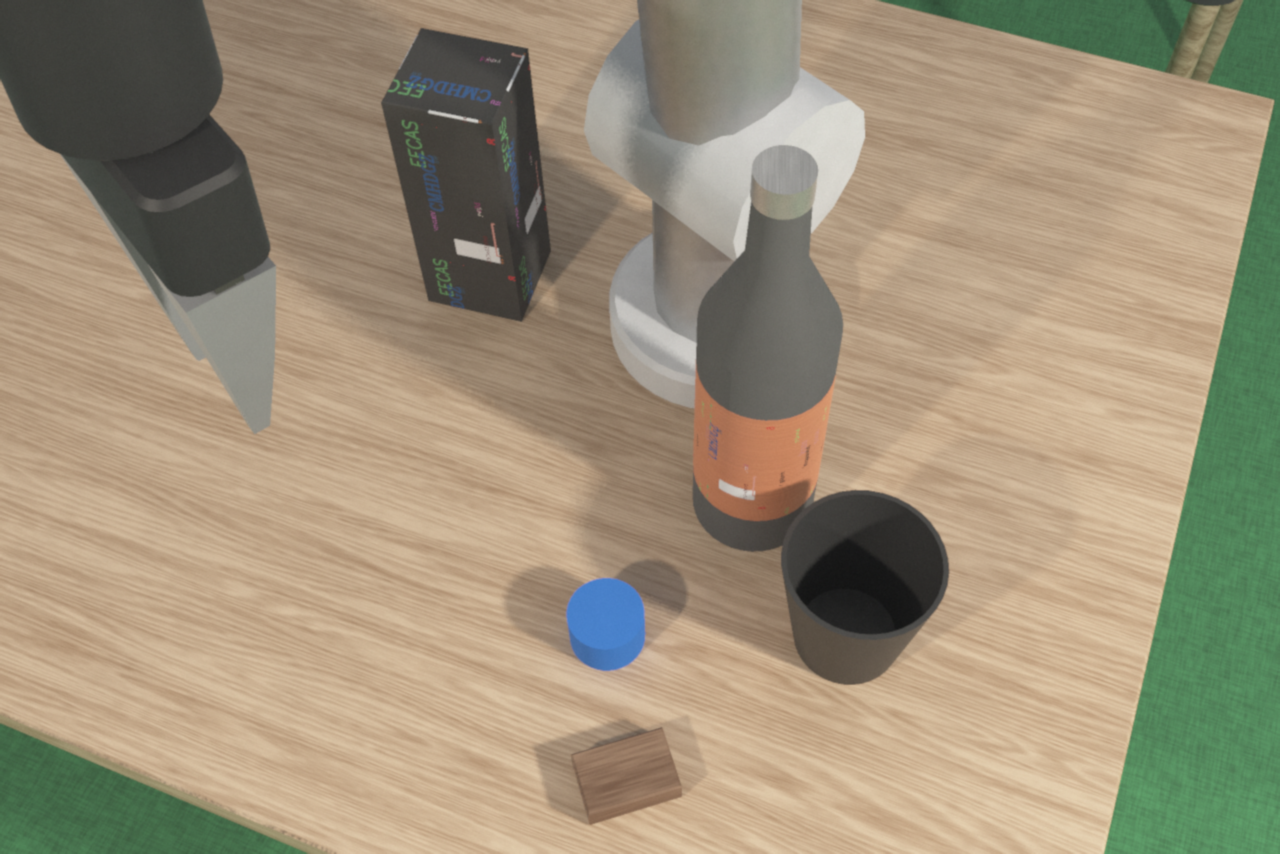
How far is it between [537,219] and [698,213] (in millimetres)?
202

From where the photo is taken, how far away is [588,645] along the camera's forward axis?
804mm

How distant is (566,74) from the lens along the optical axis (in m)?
1.09

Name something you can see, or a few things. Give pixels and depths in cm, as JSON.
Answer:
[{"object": "box", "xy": [470, 170], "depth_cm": 84.6}, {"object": "block", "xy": [626, 775], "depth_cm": 77.5}]

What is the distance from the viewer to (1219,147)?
1.04 metres

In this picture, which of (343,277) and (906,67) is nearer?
(343,277)

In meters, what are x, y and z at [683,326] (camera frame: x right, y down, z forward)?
(0.028, -0.065, 0.905)

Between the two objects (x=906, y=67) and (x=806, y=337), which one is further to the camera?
(x=906, y=67)

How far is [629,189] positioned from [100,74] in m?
0.62

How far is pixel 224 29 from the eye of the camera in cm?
112.9

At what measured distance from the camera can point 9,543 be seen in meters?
0.88

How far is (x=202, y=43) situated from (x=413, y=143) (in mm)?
382

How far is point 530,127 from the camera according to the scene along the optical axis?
881 mm

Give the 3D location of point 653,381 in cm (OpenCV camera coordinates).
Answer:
(0.9, -3.0, 91.7)

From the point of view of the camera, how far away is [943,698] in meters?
0.82

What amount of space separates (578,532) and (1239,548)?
103.1 centimetres

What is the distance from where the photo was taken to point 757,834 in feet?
2.55

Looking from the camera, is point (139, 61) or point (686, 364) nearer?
point (139, 61)
